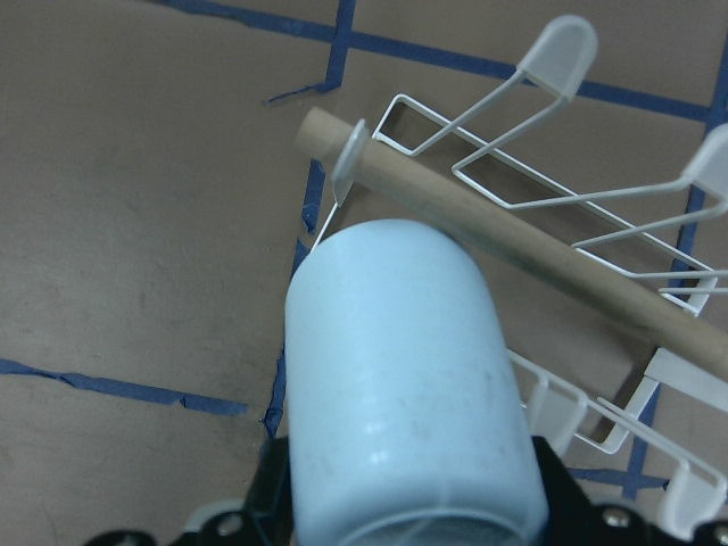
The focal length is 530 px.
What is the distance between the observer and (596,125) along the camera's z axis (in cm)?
32.7

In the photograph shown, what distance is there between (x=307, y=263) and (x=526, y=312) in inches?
8.68

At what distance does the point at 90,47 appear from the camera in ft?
1.034

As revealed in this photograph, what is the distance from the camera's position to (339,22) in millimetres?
318

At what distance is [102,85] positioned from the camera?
0.317 meters

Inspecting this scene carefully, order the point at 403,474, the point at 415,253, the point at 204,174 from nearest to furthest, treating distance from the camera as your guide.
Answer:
the point at 403,474 < the point at 415,253 < the point at 204,174

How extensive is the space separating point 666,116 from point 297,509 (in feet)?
1.074

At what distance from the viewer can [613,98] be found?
32.6 cm

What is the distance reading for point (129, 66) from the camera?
1.039 ft

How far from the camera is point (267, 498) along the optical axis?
0.120 metres

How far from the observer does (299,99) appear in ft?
1.052

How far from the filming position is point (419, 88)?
32.2 cm

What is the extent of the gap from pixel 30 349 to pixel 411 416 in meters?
0.314

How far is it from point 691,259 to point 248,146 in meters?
0.286

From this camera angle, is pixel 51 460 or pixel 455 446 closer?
pixel 455 446

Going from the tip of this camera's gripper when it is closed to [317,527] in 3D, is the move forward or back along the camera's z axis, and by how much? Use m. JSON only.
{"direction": "back", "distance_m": 0.051}

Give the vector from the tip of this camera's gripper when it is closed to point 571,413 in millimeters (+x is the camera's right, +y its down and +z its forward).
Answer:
(70, -3, 51)

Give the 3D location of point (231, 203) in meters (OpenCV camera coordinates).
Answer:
(-0.086, -0.041, 0.325)

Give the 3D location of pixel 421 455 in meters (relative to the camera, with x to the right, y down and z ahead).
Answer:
(0.010, 0.036, 0.102)

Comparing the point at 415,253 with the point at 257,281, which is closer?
the point at 415,253

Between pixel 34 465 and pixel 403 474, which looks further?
pixel 34 465

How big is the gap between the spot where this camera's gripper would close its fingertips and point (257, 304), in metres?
0.193

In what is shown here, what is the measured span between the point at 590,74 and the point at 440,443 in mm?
296

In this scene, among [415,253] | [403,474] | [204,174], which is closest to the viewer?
[403,474]

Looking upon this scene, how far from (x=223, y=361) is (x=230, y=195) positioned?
10.4 centimetres

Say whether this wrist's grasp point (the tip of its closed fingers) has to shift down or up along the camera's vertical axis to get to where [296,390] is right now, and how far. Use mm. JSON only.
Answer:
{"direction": "up", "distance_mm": 31}

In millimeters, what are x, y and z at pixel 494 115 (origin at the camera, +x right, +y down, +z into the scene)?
(76, -95, 325)
